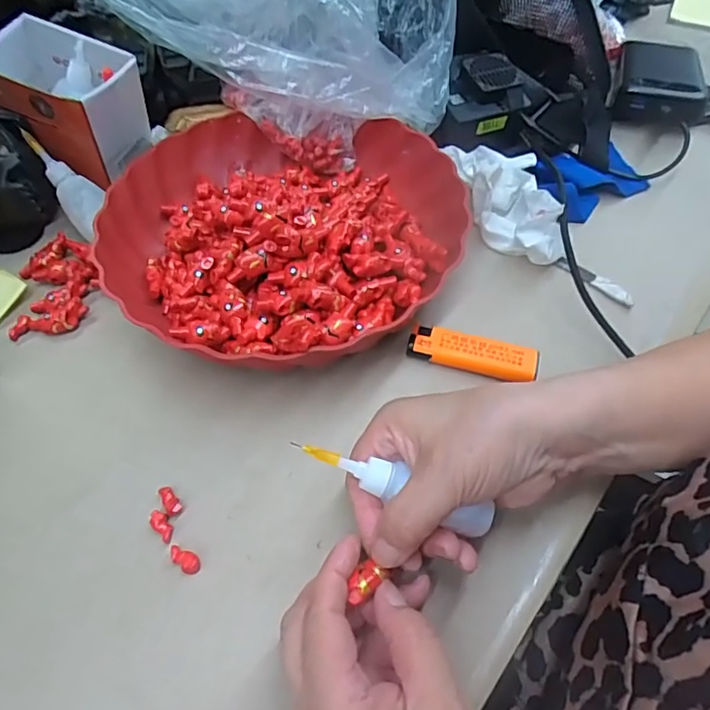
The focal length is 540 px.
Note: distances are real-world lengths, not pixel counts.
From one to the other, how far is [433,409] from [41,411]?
24.5 centimetres

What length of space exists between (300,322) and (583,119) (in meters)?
0.339

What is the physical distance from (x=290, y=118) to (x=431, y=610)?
37.2 centimetres

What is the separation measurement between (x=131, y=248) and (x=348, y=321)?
175 mm

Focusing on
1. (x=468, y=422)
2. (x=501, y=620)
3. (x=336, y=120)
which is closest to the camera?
(x=468, y=422)

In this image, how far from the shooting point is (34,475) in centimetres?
30.6

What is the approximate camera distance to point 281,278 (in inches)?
13.18

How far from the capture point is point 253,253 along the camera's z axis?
0.330m

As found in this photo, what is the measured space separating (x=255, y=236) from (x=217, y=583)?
7.78 inches

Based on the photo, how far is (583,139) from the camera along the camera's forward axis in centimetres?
47.1

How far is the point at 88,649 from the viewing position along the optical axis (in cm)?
25.6

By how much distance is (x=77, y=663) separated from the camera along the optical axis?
253mm

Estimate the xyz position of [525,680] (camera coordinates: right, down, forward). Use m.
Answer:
(0.105, 0.201, 0.334)

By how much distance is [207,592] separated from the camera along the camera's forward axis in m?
0.273

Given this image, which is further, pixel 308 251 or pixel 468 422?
pixel 308 251

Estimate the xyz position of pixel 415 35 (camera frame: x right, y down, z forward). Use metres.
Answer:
(0.053, -0.281, 0.474)

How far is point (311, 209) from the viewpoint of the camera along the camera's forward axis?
0.351 metres

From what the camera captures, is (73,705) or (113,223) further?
(113,223)

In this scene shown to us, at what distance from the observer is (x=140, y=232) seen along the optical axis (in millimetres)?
397

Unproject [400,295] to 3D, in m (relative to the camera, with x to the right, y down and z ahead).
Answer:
(0.030, -0.039, 0.357)

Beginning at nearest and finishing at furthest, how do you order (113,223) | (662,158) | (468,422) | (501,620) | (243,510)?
(468,422) → (501,620) → (243,510) → (113,223) → (662,158)

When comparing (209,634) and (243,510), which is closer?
(209,634)

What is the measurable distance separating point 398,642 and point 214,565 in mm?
110
